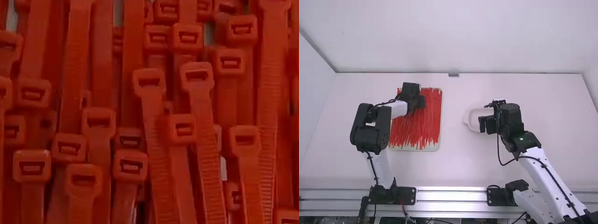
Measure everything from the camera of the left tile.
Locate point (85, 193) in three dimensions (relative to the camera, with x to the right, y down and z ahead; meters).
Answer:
(-0.016, 0.021, 0.105)

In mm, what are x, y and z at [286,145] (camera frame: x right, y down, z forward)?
(41, 10, 124)

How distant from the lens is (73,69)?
11.6 centimetres

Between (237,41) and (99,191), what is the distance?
6.0 cm

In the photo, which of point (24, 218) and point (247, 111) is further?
point (247, 111)

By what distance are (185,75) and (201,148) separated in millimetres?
21

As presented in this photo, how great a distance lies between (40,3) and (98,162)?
0.158 feet

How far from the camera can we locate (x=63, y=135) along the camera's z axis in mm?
108

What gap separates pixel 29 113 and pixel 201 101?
47 millimetres

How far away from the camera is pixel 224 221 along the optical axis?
11.2 centimetres

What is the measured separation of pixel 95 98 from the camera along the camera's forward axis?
118 mm

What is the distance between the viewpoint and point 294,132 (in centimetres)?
12.2

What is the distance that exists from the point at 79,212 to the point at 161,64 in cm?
5.0

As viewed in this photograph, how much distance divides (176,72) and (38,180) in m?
0.049

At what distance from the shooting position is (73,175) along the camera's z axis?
106 mm

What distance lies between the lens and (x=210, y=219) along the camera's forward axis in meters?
0.111

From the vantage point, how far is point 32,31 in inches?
4.57

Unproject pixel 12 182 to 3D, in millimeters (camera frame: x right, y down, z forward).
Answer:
(-34, 18, 103)

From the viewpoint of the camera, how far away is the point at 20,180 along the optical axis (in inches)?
3.99

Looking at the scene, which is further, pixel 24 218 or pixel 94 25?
pixel 94 25
